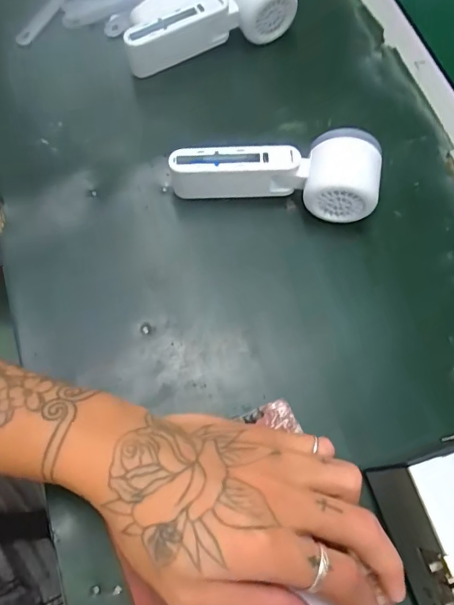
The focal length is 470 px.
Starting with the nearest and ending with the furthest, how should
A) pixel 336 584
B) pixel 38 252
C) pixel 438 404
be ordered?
pixel 336 584
pixel 438 404
pixel 38 252

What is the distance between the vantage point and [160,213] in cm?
40.4

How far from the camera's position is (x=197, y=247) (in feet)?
1.298

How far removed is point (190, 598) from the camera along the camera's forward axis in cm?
22.6

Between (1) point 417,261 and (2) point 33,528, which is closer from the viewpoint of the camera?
(1) point 417,261

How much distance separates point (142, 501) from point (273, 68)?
0.463 meters

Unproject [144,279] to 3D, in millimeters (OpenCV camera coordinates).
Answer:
(-67, -19, 389)

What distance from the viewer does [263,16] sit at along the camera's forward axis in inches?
17.52

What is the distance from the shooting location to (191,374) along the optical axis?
351mm

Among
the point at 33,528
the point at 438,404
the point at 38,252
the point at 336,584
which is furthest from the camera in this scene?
the point at 33,528

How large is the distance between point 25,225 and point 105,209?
0.065 meters

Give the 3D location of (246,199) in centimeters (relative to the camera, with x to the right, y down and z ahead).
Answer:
(1.7, -8.9, 40.7)

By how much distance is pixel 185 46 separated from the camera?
18.11 inches

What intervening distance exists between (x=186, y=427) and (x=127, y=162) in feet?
0.836

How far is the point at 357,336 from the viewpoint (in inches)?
14.62

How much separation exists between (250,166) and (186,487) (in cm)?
24.3

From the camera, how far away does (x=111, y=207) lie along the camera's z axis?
405mm

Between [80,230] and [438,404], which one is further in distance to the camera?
[80,230]

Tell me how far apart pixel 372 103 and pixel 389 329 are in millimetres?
228

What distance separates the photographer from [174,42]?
17.70 inches

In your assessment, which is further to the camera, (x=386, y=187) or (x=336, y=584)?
(x=386, y=187)

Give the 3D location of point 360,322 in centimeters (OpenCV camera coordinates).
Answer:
(10.6, 1.6, 37.6)

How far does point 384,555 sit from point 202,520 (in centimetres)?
9.5
